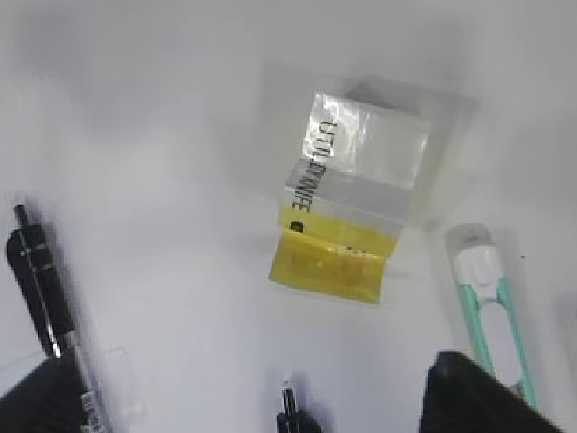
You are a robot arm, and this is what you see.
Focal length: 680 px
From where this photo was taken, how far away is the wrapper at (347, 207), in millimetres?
~212 millimetres
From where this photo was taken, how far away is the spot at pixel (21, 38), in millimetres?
~260 millimetres
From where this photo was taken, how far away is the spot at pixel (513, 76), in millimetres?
~243 millimetres
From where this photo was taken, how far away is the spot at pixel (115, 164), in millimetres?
~257 millimetres
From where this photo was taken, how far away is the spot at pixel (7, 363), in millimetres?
~262 millimetres
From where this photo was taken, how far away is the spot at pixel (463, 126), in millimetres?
~245 millimetres
